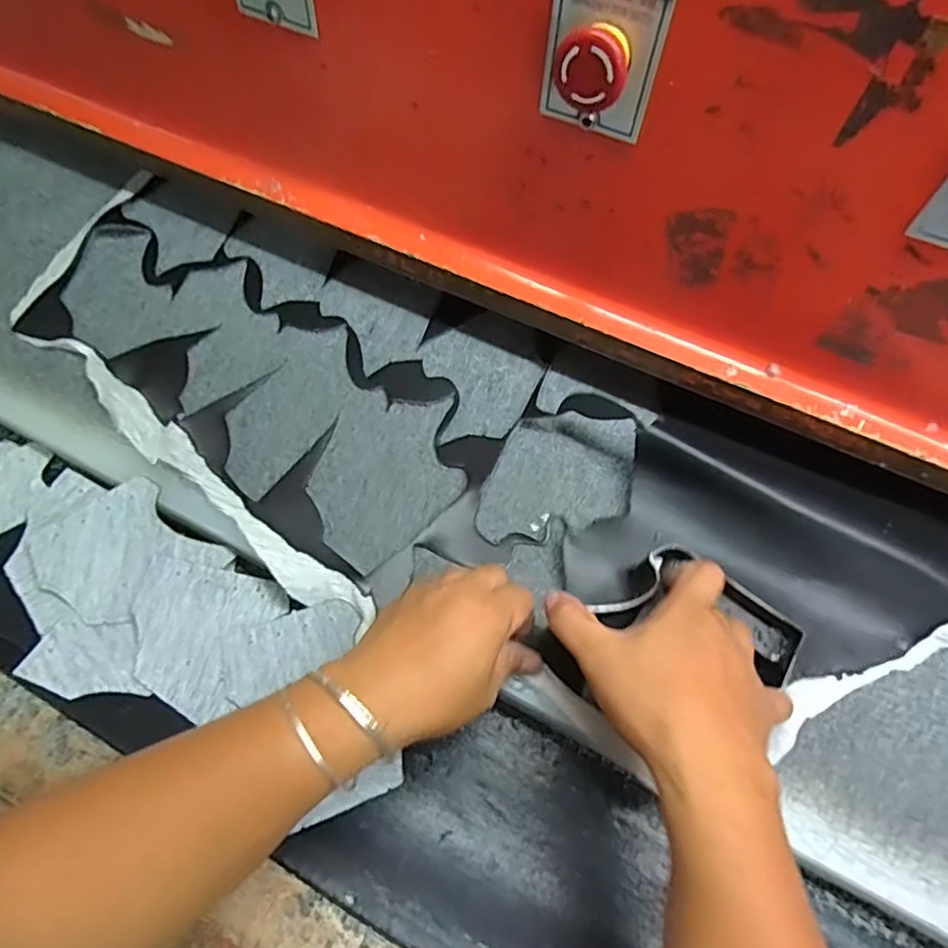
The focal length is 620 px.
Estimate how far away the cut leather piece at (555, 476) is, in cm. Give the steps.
Endpoints: (481, 487), (630, 487)
Real span ≈ 11.3 cm
Apparent span = 630 − 481 = 149 px
Distance = focal length × real span ÷ apparent span = 620 × 11.3 ÷ 149 = 47.0 cm
